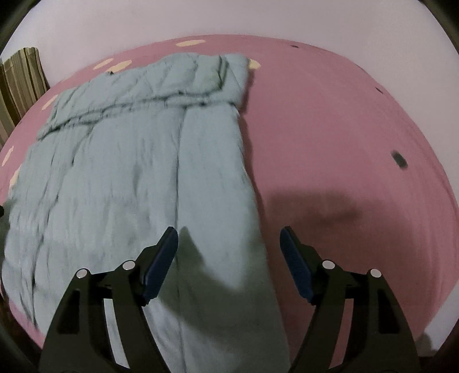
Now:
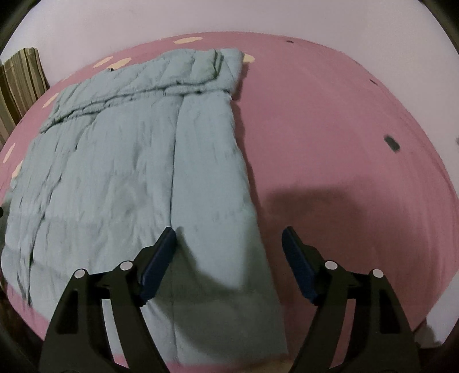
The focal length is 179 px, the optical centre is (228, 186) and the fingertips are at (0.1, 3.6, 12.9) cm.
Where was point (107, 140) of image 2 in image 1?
[105, 157]
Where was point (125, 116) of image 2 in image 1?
[124, 129]
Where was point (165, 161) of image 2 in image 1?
[167, 187]
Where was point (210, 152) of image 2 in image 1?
[217, 179]
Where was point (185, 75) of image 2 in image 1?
[188, 83]
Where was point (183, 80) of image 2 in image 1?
[186, 89]
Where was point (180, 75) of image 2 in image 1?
[182, 83]
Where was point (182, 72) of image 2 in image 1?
[185, 80]
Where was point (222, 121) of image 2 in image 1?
[228, 140]
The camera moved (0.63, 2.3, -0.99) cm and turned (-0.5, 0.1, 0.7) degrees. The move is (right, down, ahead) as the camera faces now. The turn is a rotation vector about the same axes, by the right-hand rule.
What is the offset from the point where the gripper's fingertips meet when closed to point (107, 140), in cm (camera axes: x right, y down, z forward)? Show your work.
Same point in image 1: (105, 157)
Lens distortion: too large to triangulate
Depth by eye ≈ 17.1 cm
Right of the camera ≈ -14.3 cm
Down from the camera ≈ -5.5 cm
From the fingertips = (right, down, depth) − fingertips = (-14.3, -5.5, 17.1) − (0.1, 3.6, 12.9) = (-14.4, -9.1, 4.2) cm
Between the fingers? no
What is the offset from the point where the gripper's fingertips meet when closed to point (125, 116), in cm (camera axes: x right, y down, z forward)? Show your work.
Same point in image 1: (124, 129)
Lens distortion: too large to triangulate
Depth by eye ≈ 19.6 cm
Right of the camera ≈ -13.6 cm
Down from the camera ≈ -9.4 cm
From the fingertips = (right, down, depth) − fingertips = (-13.6, -9.4, 19.6) − (0.1, 3.6, 12.9) = (-13.7, -13.0, 6.7) cm
Between the fingers? no
